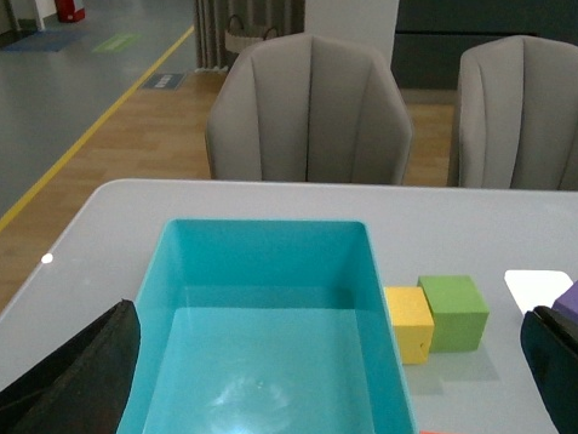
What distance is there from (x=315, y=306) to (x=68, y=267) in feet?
1.169

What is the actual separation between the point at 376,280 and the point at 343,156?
0.535 m

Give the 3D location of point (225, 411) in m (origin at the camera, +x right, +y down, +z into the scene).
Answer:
(-0.063, 0.195, 0.481)

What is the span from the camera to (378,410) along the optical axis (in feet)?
1.480

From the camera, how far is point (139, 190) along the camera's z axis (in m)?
0.898

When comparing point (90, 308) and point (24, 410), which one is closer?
point (24, 410)

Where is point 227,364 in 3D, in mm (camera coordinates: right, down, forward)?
(-68, 163, 532)

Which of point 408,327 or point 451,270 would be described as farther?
point 451,270

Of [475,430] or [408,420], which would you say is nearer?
[408,420]

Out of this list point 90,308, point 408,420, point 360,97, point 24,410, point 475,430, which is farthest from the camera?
point 360,97

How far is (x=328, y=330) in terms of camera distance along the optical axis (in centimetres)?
57.4

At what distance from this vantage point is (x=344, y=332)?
22.44 inches

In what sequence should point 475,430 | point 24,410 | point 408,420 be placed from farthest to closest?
point 475,430 > point 408,420 > point 24,410

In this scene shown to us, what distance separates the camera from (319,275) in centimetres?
61.8

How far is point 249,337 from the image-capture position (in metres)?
0.565

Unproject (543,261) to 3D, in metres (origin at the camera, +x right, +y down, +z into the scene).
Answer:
(0.372, 0.065, 0.708)

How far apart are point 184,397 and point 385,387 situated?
0.206m

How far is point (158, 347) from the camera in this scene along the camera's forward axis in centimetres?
51.8

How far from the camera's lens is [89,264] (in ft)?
2.246

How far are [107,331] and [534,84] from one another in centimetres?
108.3

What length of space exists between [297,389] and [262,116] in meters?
0.614

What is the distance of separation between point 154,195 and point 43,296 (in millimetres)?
305

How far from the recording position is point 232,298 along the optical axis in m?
0.614
